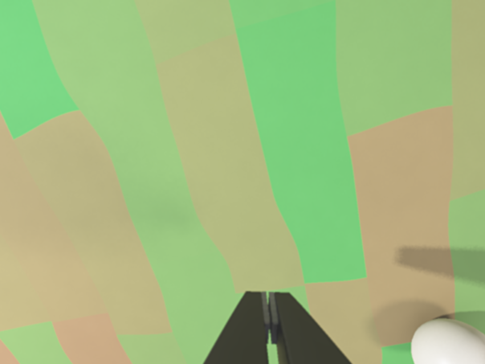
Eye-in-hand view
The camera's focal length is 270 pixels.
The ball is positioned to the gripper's right.
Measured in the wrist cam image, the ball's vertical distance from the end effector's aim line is 5 cm down.
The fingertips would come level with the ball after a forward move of 2 cm.
